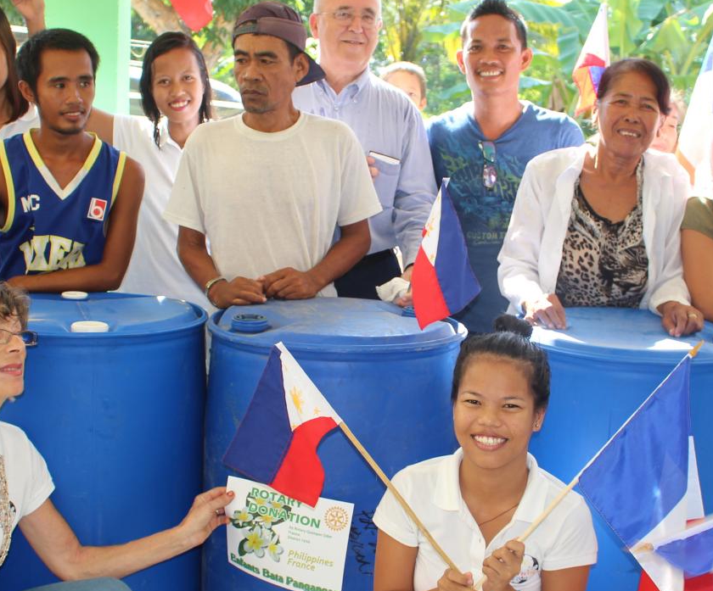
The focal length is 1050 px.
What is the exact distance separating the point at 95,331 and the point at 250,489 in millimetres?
505

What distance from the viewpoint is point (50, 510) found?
91.7 inches

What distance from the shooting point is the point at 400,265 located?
3.52m

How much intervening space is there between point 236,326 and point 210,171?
25.1 inches

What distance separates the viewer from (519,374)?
6.77 feet

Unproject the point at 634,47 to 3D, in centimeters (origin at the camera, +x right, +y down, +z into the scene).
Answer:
(279, -249, 1078)

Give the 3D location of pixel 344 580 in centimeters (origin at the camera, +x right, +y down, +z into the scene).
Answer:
(-3, 66, 238)

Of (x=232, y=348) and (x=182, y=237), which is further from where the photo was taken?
(x=182, y=237)

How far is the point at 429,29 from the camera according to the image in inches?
450

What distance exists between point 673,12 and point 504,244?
371 inches

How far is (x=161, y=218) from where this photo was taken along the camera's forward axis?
11.5ft

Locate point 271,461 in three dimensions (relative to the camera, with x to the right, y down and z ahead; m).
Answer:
(-0.18, 0.35, 2.18)

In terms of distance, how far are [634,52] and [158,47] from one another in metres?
8.19

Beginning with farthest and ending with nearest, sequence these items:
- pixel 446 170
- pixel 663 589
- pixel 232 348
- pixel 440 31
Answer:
pixel 440 31
pixel 446 170
pixel 232 348
pixel 663 589

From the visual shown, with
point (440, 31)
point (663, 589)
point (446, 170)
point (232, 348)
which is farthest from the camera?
point (440, 31)

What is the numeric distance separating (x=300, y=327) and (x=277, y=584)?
0.60 m

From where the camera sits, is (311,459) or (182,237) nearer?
(311,459)

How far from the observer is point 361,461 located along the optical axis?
2.34 m

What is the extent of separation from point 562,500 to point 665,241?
1.03 m

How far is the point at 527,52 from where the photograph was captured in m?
3.61

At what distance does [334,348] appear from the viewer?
2296mm

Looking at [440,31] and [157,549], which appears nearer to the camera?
[157,549]

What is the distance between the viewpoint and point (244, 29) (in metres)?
2.89
